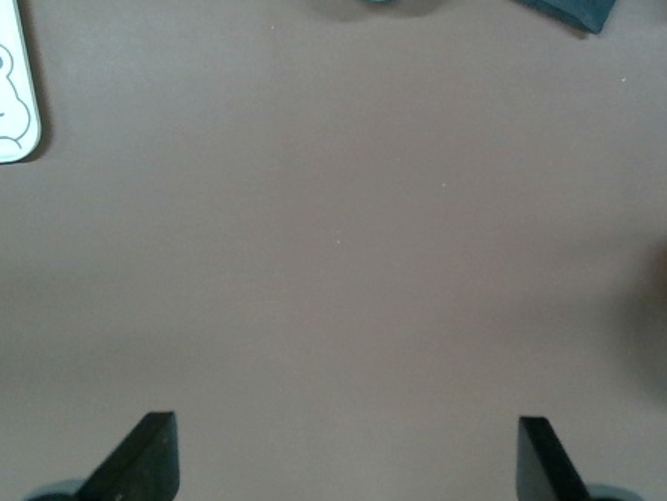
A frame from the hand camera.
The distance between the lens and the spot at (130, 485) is 13 centimeters.
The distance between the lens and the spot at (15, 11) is 55 centimeters.
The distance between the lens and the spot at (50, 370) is 64 centimeters.
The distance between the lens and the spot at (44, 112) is 57 centimeters.
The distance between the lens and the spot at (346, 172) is 55 centimeters.
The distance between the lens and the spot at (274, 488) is 64 centimeters.
